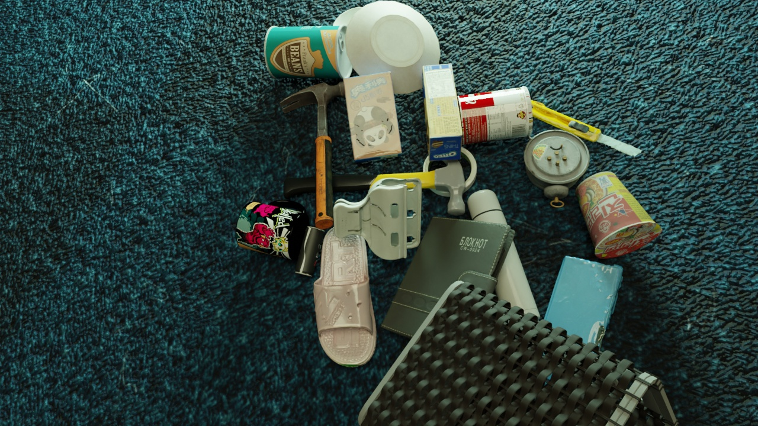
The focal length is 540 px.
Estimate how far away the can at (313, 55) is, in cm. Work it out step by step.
Edges: (264, 52), (346, 52)
Actual size across the view: about 15.8 cm
Size in the image = 346 - 264 = 82 px
Distance from the camera = focal length * actual size / size in the image = 540 * 15.8 / 82 = 104.0 cm
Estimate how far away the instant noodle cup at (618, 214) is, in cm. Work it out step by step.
Edges: (604, 171), (630, 252)
Actual size across the view: about 13.3 cm
Size in the image = sqrt((630 - 604)^2 + (252 - 171)^2) = 85 px
Distance from the camera = focal length * actual size / size in the image = 540 * 13.3 / 85 = 84.5 cm
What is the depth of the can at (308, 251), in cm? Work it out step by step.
Edges: (316, 227), (303, 275)
Actual size across the view: about 8.3 cm
Size in the image = sqrt((316 - 303)^2 + (275 - 227)^2) = 50 px
Distance from the camera = focal length * actual size / size in the image = 540 * 8.3 / 50 = 89.6 cm
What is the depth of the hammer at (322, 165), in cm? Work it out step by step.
Edges: (328, 84), (316, 226)
Actual size across the view: about 25.5 cm
Size in the image = sqrt((328 - 316)^2 + (226 - 84)^2) = 143 px
Distance from the camera = focal length * actual size / size in the image = 540 * 25.5 / 143 = 96.3 cm
